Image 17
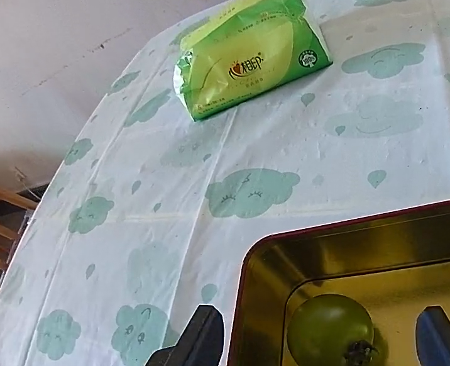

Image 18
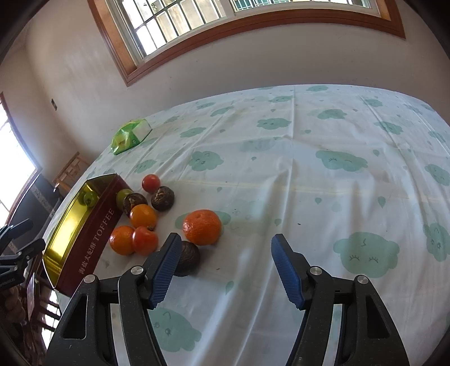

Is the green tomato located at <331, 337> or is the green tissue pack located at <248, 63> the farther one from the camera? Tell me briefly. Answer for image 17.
The green tissue pack is the farther one.

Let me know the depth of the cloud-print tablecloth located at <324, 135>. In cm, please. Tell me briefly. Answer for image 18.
It's about 22.6 centimeters away.

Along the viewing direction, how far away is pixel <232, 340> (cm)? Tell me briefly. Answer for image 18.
The depth is 9.9 centimeters.

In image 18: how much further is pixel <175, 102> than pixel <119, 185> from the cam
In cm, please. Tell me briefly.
Depth difference is 61.2 centimeters.

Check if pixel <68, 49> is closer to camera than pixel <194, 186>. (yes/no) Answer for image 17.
No

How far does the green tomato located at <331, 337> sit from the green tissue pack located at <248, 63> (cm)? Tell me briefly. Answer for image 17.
Somewhere around 24.0 centimeters.

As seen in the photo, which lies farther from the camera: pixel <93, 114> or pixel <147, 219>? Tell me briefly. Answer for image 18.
Pixel <93, 114> lies farther out.

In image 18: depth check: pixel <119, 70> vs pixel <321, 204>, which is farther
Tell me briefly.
Pixel <119, 70>, it's more distant.

